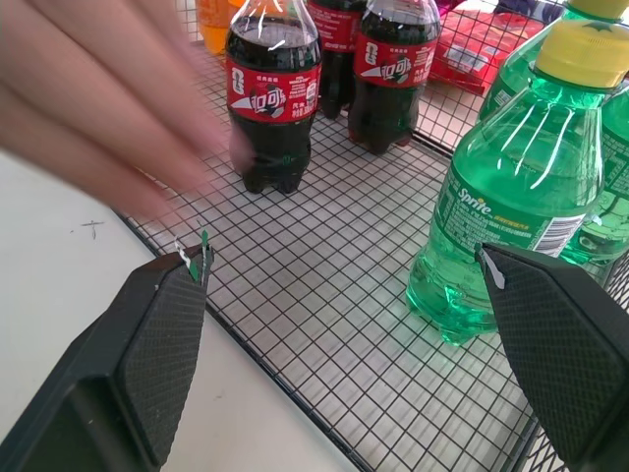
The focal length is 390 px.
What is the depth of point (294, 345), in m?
0.217
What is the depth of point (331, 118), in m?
0.384
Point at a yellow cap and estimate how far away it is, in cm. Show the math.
Position in the image: (587, 51)
Endpoints: (578, 84), (589, 19)
Apparent span = √((589 − 578)² + (84 − 19)²) = 66 px
Actual span ≈ 2.2 cm
Distance = focal length × actual span / apparent span = 390 × 2.2 / 66 = 13.0 cm
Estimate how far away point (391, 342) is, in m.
0.225
